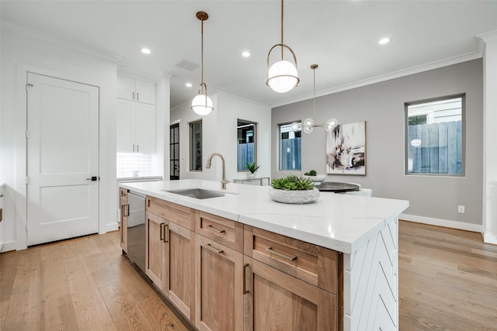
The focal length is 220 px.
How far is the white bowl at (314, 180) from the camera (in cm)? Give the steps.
Endpoints: (302, 176), (326, 176)
True span ~ 34.5 cm
Span in pixels = 326 - 302 = 24 px
Distance from the camera = focal length * true span / span in pixels = 220 * 34.5 / 24 = 316.2 cm
